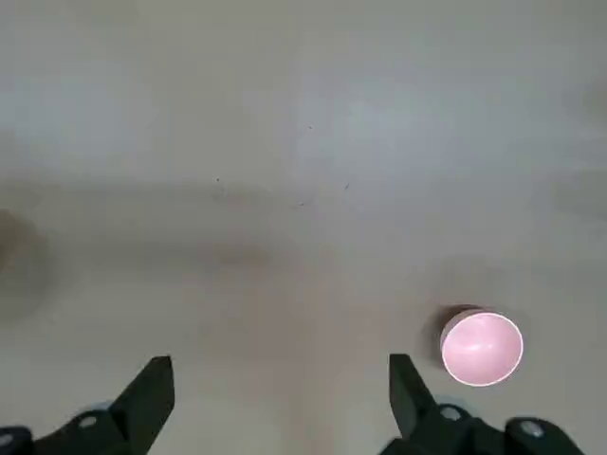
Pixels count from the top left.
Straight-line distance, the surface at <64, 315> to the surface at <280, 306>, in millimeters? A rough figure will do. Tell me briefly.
About 348 mm apart.
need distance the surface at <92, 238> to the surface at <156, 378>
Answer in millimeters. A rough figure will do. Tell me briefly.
Somewhere around 521 mm.
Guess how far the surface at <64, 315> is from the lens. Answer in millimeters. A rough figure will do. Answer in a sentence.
That's 587 mm.
